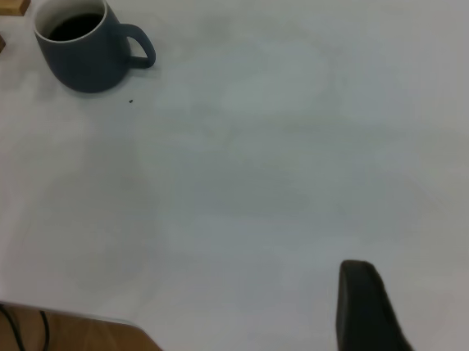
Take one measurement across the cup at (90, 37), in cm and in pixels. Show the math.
Physical span: about 9.2 cm
Edge pixels: (47, 61), (118, 22)
Span in the image = sqrt((118 - 47)^2 + (61 - 22)^2) = 81 px
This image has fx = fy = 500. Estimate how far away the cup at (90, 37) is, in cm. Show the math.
Distance = focal length * physical span / span in the image = 500 * 9.2 / 81 = 56.8 cm
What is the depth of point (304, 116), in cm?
57.6
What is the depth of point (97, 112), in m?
0.592
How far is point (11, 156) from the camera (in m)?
0.566
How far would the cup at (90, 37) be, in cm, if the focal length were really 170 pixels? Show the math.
Distance = focal length * physical span / span in the image = 170 * 9.2 / 81 = 19.3 cm
